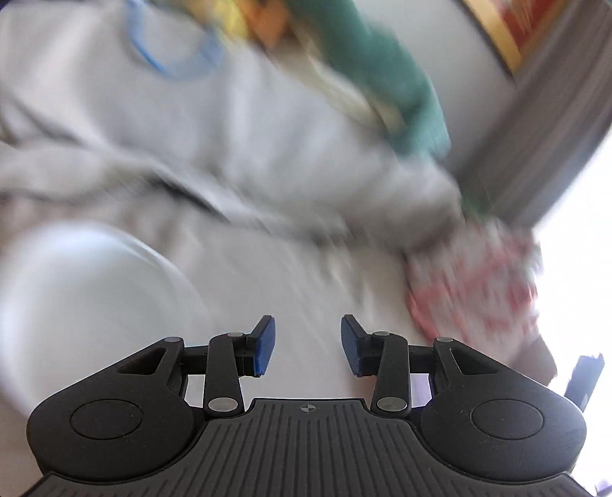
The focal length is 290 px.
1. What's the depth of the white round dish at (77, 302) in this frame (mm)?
216 millimeters
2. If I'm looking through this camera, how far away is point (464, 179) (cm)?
107.3 centimeters
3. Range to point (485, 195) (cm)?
96.7 centimeters
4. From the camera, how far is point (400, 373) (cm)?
7.4 centimeters
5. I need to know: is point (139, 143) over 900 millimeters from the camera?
nope
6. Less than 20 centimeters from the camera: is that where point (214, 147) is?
nope
